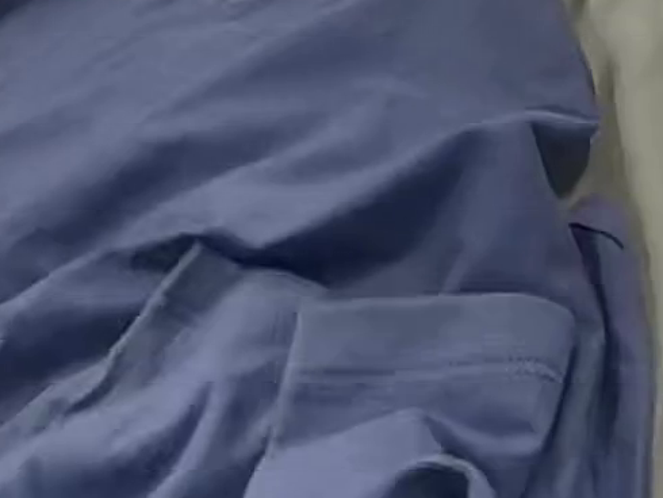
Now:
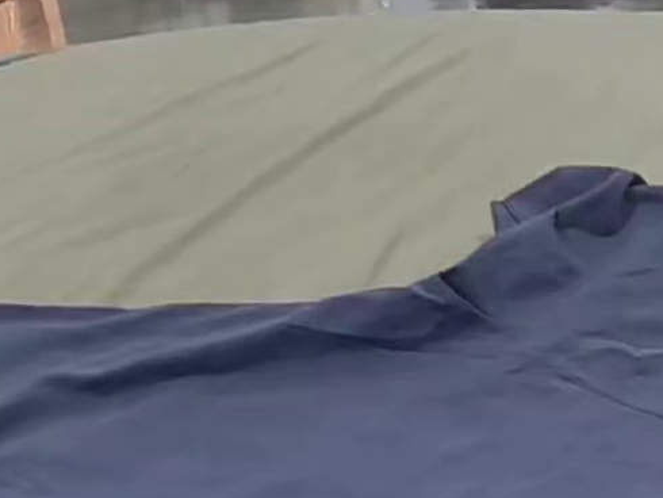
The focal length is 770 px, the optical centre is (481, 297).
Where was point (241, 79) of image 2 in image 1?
out of view
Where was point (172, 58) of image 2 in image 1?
out of view
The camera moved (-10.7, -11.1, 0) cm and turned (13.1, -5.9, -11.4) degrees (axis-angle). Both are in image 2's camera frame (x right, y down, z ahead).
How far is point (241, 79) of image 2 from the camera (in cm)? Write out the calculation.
In image 1: out of view, so can't triangulate
Depth: about 81.4 cm
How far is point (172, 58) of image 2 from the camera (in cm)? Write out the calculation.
In image 1: out of view, so can't triangulate
Depth: about 93.1 cm
